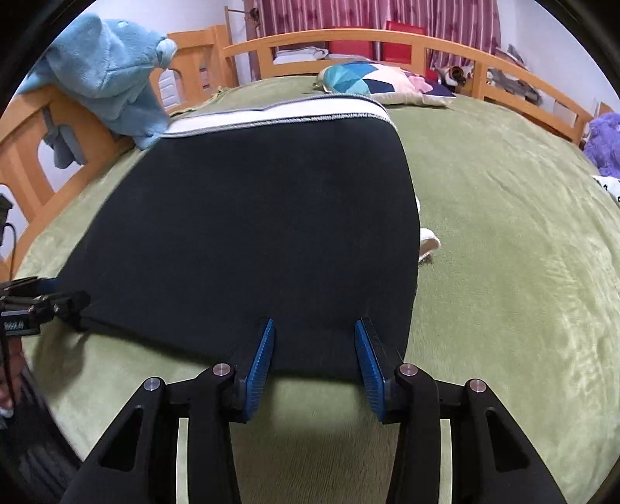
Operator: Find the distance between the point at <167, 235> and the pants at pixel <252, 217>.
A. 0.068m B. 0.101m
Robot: A
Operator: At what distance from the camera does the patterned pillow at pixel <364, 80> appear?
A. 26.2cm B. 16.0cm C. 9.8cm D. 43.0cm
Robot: D
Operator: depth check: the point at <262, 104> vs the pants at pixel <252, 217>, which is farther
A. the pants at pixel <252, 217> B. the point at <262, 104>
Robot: B
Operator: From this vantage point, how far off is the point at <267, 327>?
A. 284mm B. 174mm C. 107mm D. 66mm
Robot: C
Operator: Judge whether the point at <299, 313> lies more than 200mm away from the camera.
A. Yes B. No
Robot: B
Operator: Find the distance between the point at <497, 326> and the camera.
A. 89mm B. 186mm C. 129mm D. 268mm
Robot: C
